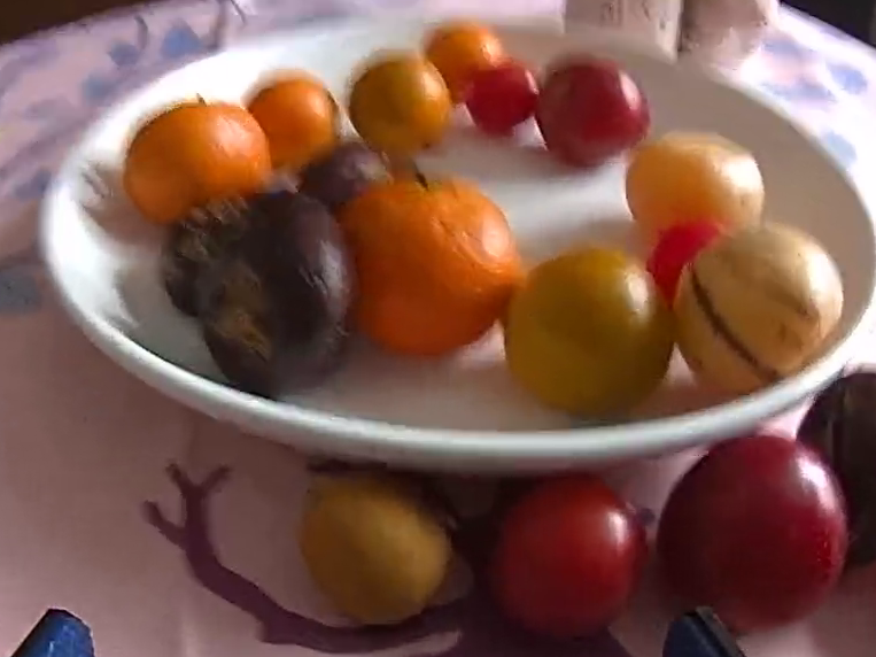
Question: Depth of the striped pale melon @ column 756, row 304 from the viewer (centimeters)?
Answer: 12.4 cm

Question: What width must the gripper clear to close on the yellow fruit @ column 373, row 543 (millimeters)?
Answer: 28 mm

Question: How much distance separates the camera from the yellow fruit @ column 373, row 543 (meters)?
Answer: 0.122 m

